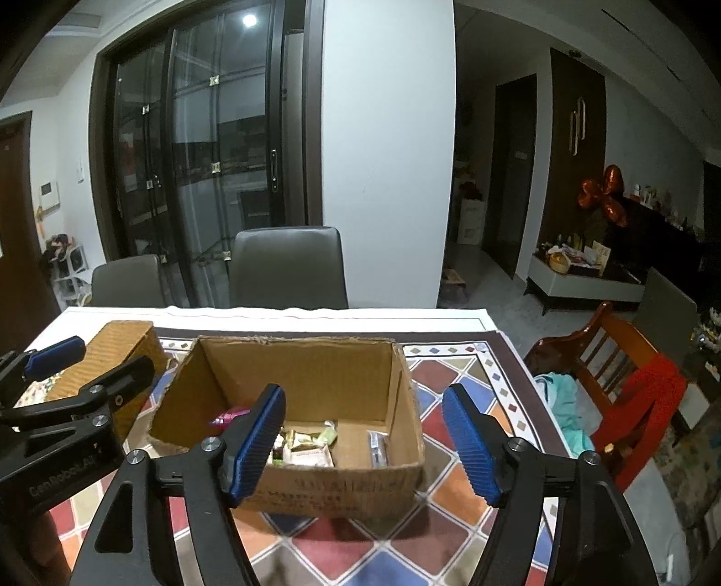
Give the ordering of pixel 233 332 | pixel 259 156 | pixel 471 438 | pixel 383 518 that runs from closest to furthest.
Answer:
pixel 471 438
pixel 383 518
pixel 233 332
pixel 259 156

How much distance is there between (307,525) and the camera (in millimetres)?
227

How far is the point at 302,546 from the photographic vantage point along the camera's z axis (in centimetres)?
20.3

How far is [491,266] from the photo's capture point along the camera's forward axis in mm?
2791

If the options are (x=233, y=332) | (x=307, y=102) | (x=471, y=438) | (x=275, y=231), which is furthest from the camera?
(x=307, y=102)

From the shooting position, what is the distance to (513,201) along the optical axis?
253.7cm

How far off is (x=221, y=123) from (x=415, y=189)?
104.9 centimetres

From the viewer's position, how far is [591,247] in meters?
1.876

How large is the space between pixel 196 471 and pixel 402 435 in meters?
0.226

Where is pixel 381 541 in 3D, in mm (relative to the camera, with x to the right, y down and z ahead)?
(22, 262, 212)

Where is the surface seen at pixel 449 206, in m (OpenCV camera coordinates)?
(0.418, -0.413, 1.248)

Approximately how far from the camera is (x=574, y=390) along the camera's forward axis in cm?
52.6

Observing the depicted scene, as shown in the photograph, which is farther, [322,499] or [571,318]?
[571,318]

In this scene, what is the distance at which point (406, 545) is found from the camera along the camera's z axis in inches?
8.10

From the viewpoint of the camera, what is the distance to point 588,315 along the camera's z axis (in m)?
1.913

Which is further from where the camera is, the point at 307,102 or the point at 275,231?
the point at 307,102

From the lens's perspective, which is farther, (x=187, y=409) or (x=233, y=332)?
(x=233, y=332)

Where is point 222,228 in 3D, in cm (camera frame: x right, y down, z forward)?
(-77.6, -37.4, 142.5)

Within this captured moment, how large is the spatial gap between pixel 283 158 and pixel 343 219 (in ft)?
1.438

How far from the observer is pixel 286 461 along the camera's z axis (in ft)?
0.929

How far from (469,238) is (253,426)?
3593mm

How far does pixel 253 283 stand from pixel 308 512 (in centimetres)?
76.7

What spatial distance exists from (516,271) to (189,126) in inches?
113.53
